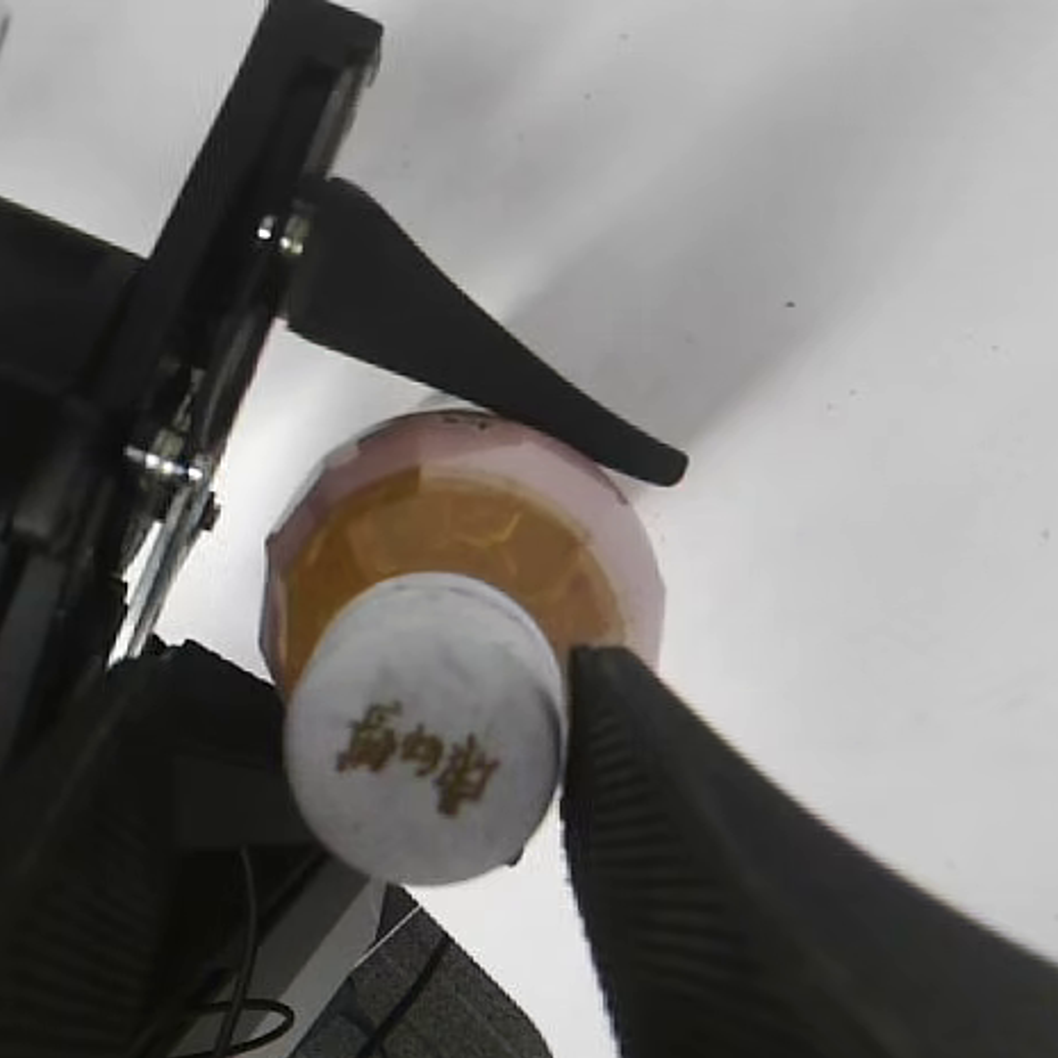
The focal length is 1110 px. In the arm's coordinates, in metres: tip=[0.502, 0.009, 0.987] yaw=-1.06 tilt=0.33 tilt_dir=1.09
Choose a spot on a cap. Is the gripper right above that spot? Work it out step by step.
Cap: at (426, 724)
Where the gripper would land: (370, 737)
Offset right in the picture ~ 0.006 m
Offset up in the picture ~ 0.003 m
Picture right, in the arm's axes = (cos(yaw), sin(yaw)) = (cos(-1.06), sin(-1.06)) = (0.489, -0.872)
Picture up, in the arm's axes = (-sin(yaw), cos(yaw)) = (0.872, 0.489)
Move = offset right * picture right + offset up * picture up = 0.006 * (0.489, -0.872) + 0.003 * (0.872, 0.489) = (0.006, -0.004) m
Goal = tip + move = (0.502, 0.009) + (0.006, -0.004) = (0.508, 0.005) m
Distance to move = sqrt(0.006**2 + (-0.004)**2) = 0.007 m
Lined up (within 0.02 m)? 0.007 < 0.02, so yes
